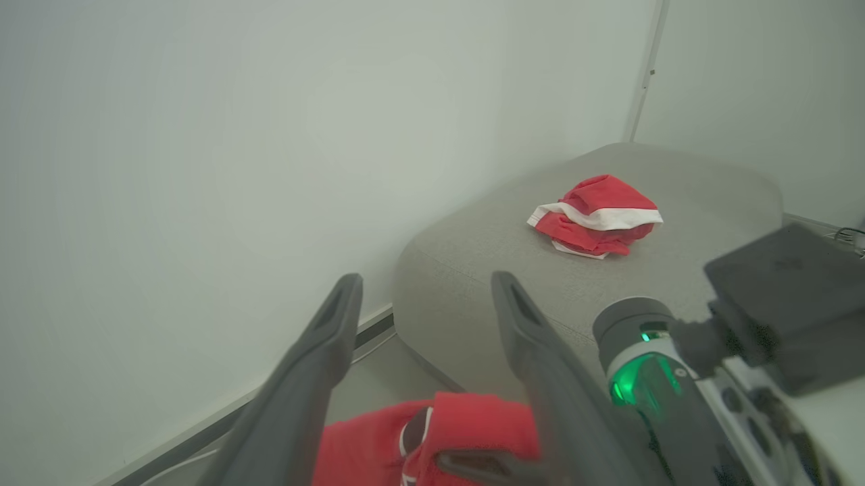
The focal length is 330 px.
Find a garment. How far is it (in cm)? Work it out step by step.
Location: (605, 214)
Edges: (561, 250), (630, 186)
Apparent size = √((630 - 561)² + (250 - 186)²) = 94 px
True size ≈ 13.4 cm
Distance = focal length · true size / apparent size = 330 · 13.4 / 94 = 47.0 cm
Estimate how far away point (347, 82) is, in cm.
55.0
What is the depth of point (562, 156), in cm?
129.0
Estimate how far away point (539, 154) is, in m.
1.14
